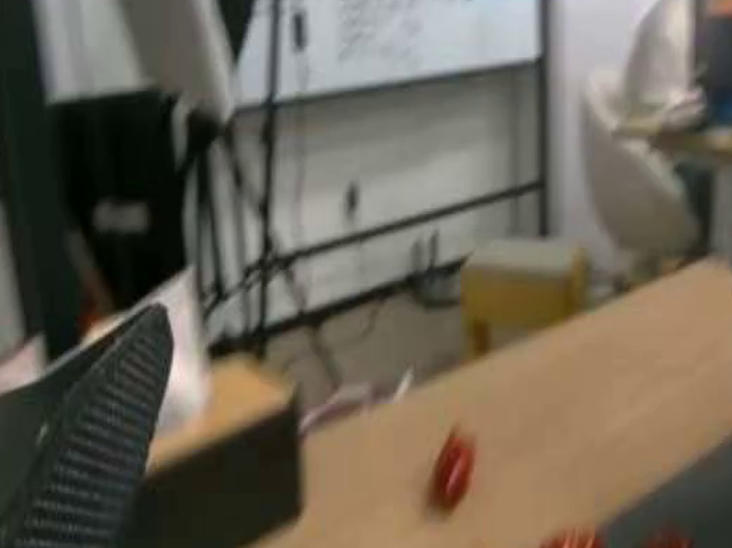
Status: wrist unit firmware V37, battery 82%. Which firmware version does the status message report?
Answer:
V37
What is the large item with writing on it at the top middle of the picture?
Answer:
A whiteboard
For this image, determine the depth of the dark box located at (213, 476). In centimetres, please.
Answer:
It's about 48.9 cm away.
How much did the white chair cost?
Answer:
The photo doesn't show what the chair cost, so I can't tell.
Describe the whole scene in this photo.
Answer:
A blurry indoor room is seen past a dark, ridged gripper finger, with a light wooden surface holding a few small red items. Behind it are a whiteboard on a black frame, some stands and cables, and a yellow box-like object on the floor. A white chair stands near a table on the right.
